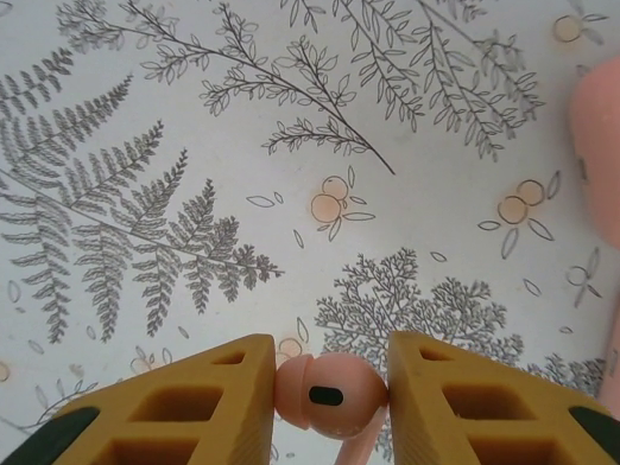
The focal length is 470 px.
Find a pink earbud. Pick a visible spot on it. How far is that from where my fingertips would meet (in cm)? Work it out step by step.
Where the fingertips would meet: at (331, 356), depth: about 9.4 cm
Pink earbud: at (334, 394), depth: about 8.3 cm
Ahead = object depth - fingertip depth = 8.3 - 9.4 = -1.1 cm
Right of the fingertips: about 0.0 cm
Down from the fingertips: about 0.3 cm
Total distance = sqrt(ahead^2 + right^2 + down^2) = sqrt((-1.1)^2 + 0.0^2 + 0.3^2) = 1.1 cm
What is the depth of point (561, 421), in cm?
6.0
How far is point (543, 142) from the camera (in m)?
0.149
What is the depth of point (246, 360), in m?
0.079
